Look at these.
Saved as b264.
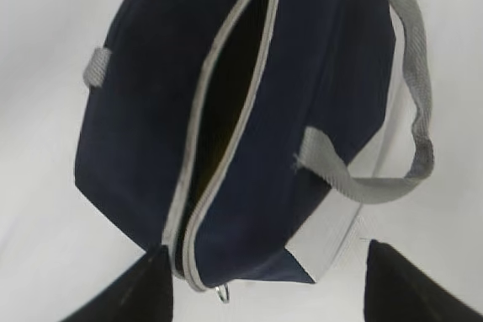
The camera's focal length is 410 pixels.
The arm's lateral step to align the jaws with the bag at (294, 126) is 0.013 m to the right.
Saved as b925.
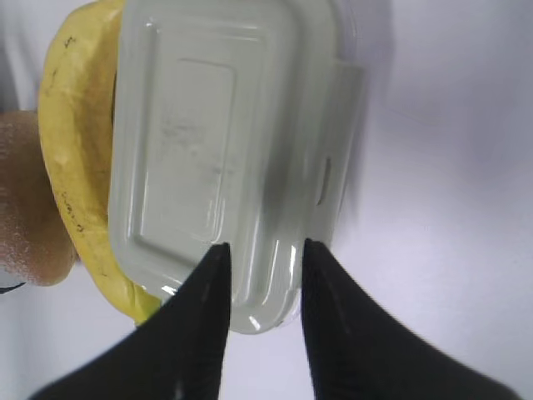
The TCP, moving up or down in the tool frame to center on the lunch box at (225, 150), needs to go 0.021 m up.
